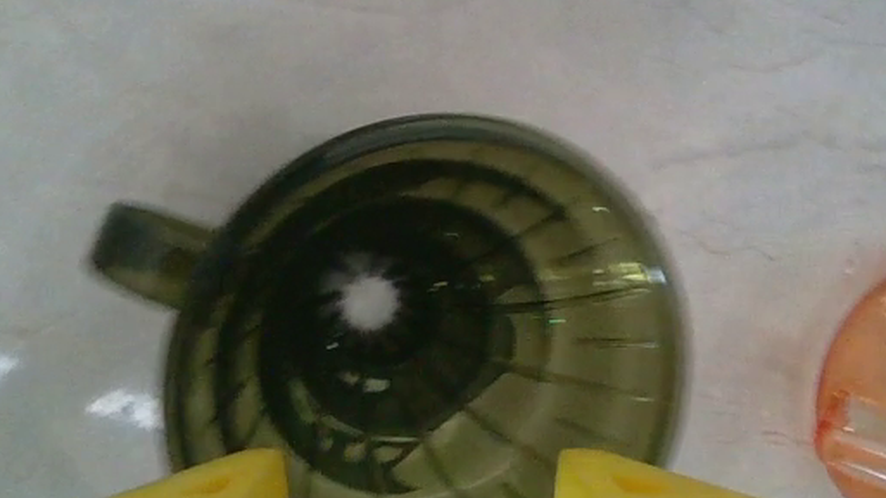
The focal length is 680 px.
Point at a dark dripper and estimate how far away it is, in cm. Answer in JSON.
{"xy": [425, 331], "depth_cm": 20.4}
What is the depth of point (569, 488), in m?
0.09
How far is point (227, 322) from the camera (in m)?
0.13
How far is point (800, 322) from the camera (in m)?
0.25
